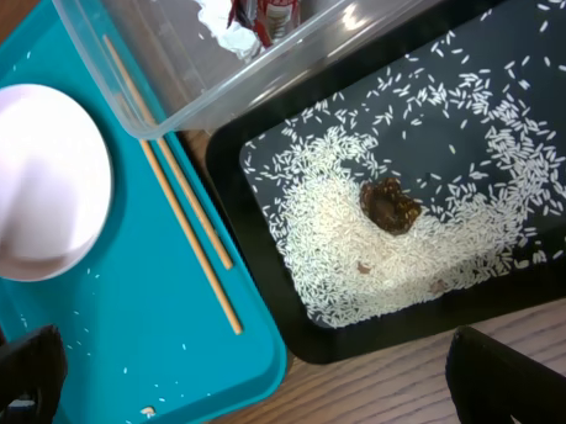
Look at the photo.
Input: teleop check: sideways distance from claw to the teal tray @ column 157, row 355?
[A] 4 in to the left [B] 4 in to the right
Output: [A] 4 in to the left
Input: Along the approach axis only, how far from the fingertips to the thin wooden chopstick @ column 210, row 231?
[A] 9 in [B] 83 in [C] 19 in [D] 40 in
Output: [A] 9 in
Input: Right or left: which way to slide the gripper toward the thin wooden chopstick @ column 210, row 231?
[A] left [B] right
Output: [A] left
